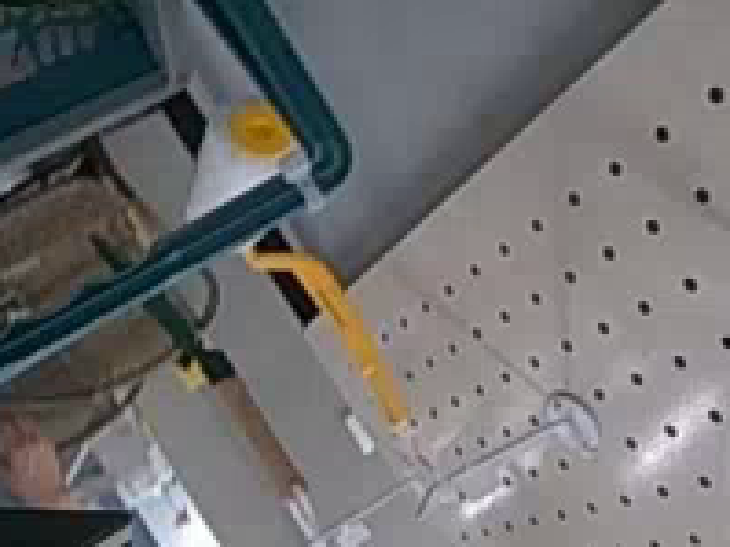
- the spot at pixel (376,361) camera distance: 14.8 inches
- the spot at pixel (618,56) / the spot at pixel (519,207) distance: 3.8 inches
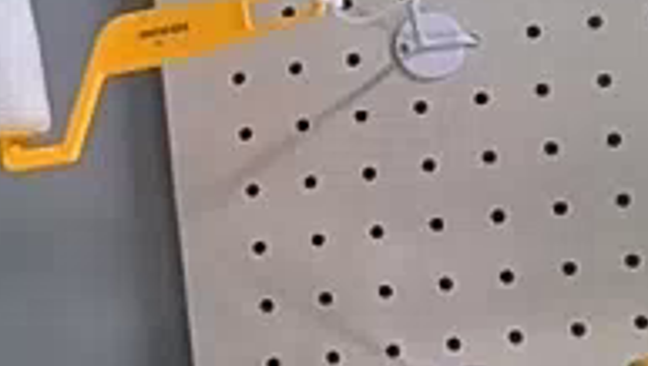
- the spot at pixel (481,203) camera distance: 14.2 inches
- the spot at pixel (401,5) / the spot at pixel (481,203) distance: 4.2 inches
